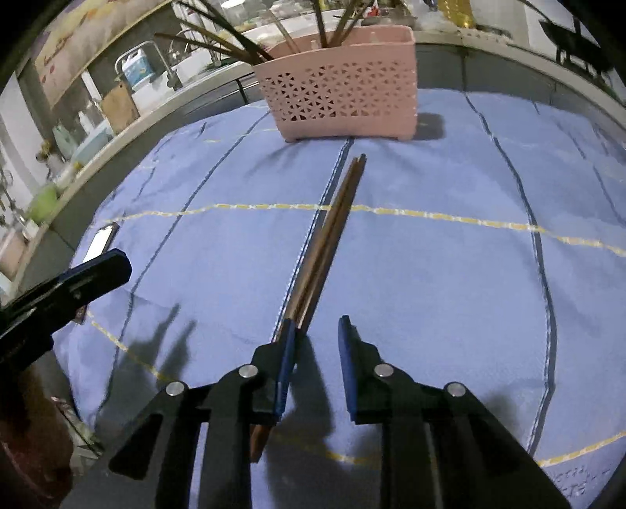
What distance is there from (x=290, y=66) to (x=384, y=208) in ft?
0.540

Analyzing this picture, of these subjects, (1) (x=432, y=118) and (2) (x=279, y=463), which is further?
(1) (x=432, y=118)

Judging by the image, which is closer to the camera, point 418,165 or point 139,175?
point 418,165

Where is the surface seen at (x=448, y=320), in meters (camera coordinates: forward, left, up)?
(0.114, -0.072, -0.028)

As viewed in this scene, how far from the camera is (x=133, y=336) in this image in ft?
0.533

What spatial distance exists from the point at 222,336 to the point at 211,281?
4.6cm

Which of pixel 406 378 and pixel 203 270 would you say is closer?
pixel 406 378

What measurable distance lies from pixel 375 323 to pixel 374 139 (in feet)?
0.616

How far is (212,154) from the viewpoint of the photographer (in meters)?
0.296

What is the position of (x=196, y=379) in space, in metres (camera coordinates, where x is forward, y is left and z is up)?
(0.132, 0.078, -0.074)

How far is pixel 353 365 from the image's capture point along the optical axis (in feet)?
0.267

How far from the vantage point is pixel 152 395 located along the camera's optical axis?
131mm

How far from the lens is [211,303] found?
0.522 feet

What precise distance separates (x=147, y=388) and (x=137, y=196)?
311mm

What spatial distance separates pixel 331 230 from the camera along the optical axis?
0.162 metres

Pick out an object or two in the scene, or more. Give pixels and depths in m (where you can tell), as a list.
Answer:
- pink perforated basket (340,98): 0.188 m
- phone (100,241)

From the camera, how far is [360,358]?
0.282 feet

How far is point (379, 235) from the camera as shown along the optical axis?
0.154m
